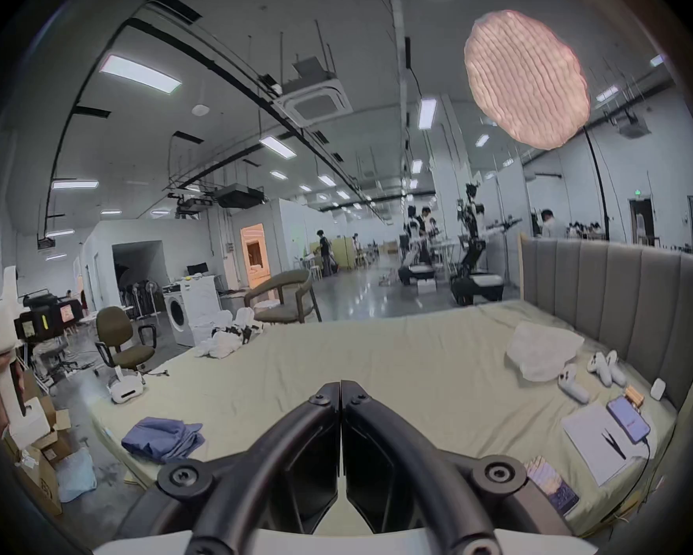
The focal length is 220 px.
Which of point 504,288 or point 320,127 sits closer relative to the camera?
point 504,288

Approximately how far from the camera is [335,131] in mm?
6614

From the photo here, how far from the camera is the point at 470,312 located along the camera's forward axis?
1065 mm

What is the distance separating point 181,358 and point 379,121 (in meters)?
7.918

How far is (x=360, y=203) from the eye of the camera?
315.29 inches

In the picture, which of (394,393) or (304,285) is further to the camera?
(304,285)

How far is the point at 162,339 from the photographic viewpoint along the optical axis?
9.603ft

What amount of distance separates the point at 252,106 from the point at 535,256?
6.711 metres

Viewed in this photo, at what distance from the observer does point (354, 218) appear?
831.2cm

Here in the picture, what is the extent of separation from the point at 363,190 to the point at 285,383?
8.648 meters

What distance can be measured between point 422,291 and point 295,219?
224.00 inches

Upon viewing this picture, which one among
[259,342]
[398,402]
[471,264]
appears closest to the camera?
[398,402]

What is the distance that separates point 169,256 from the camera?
19.503ft

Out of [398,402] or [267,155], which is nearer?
[398,402]

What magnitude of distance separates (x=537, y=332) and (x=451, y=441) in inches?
19.16

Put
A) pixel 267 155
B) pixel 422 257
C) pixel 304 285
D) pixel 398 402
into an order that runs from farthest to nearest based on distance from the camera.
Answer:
pixel 267 155 → pixel 422 257 → pixel 304 285 → pixel 398 402

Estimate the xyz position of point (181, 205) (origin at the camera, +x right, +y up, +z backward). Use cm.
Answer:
(-576.8, 259.9, -622.3)

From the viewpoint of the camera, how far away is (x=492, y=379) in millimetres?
510

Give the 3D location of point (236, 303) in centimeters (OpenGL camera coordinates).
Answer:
(-300.6, -67.9, -560.3)

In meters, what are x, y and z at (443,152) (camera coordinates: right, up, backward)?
(2.777, 3.626, -5.423)

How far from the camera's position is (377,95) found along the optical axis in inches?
194.22

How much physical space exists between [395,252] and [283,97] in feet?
20.379

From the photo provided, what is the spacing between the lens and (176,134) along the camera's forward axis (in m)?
4.431
